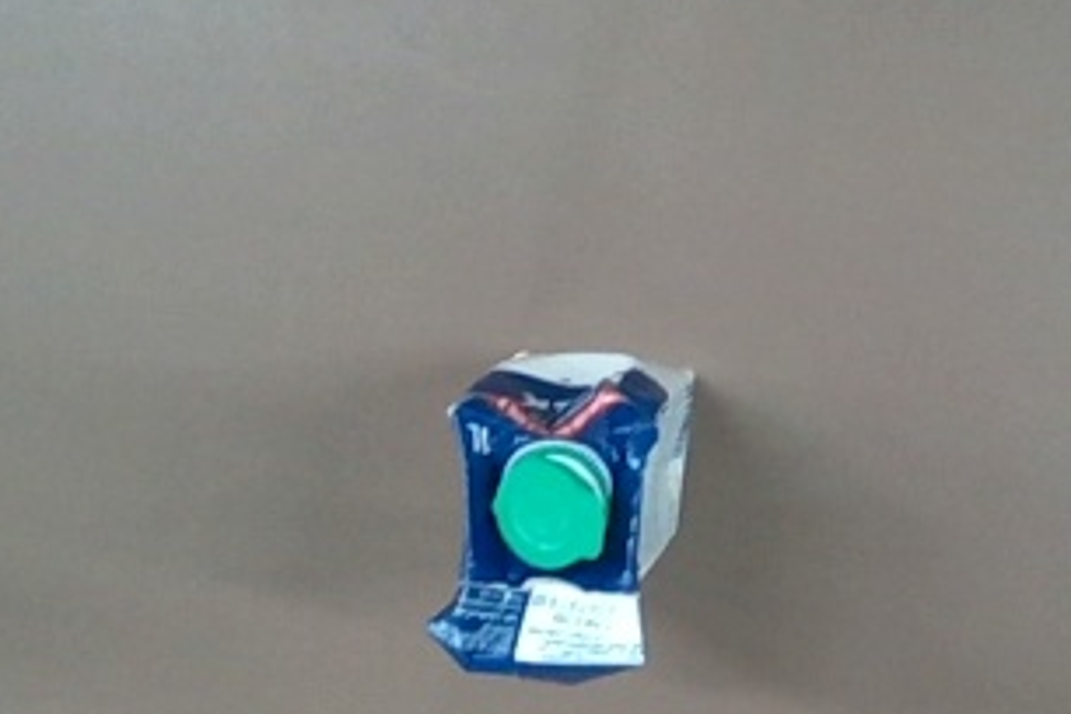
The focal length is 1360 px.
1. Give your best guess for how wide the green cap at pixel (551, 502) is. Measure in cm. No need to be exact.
3 cm
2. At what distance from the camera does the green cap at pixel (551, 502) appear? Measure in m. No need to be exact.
0.37 m
